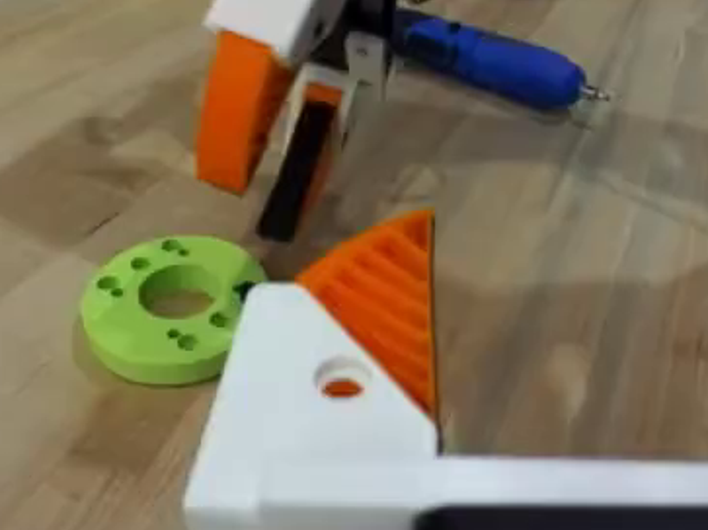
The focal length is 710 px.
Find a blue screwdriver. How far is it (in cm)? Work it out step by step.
Location: (515, 69)
Opposite edges: (491, 91), (508, 38)
Apparent span = sqrt((508 - 491)**2 + (91 - 38)**2) = 56 px
Actual span ~ 4.6 cm
Depth = focal length * actual span / apparent span = 710 * 4.6 / 56 = 58.3 cm
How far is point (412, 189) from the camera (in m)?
0.477
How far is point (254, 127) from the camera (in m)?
0.269
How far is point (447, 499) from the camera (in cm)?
11.9
